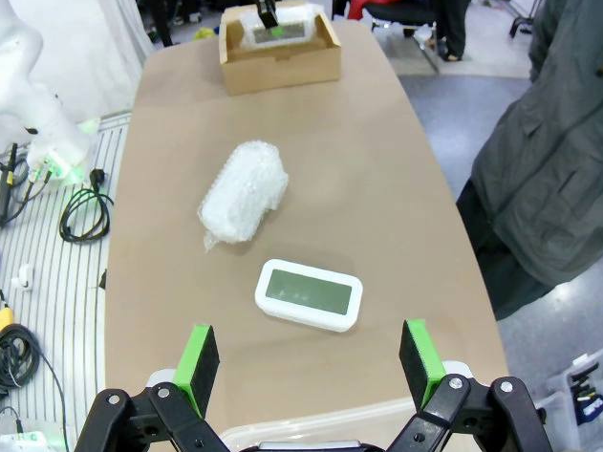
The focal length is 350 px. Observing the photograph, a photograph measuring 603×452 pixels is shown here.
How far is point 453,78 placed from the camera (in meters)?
2.08

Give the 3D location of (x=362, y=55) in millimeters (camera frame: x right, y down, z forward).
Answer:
(145, -406, 752)

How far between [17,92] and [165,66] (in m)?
0.38

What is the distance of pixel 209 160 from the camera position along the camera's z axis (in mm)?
616

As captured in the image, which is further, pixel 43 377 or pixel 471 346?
pixel 43 377

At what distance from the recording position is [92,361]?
57.3 centimetres

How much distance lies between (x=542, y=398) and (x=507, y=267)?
1057mm

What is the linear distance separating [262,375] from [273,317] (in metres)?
0.08

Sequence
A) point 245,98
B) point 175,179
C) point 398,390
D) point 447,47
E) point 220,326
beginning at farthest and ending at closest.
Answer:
point 447,47
point 245,98
point 175,179
point 220,326
point 398,390

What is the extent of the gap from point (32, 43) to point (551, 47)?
1.02 m

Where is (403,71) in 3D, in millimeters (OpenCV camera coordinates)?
(679, -1034, 2093)

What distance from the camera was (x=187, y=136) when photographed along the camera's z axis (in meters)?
0.65

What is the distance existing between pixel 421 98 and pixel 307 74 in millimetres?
1552

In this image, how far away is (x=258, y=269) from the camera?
0.51m

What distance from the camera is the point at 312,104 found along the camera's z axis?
0.67 m

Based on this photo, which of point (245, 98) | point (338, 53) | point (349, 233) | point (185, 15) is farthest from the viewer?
point (185, 15)

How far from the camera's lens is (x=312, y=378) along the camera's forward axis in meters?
0.43

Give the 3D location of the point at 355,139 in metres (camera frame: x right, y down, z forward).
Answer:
(0.098, -0.159, 0.622)

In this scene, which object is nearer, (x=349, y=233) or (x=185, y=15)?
(x=349, y=233)

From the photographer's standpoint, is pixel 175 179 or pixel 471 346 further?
pixel 175 179

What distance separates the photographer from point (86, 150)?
2.635ft

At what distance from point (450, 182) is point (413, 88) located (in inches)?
28.94

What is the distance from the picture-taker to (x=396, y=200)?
1.830 ft
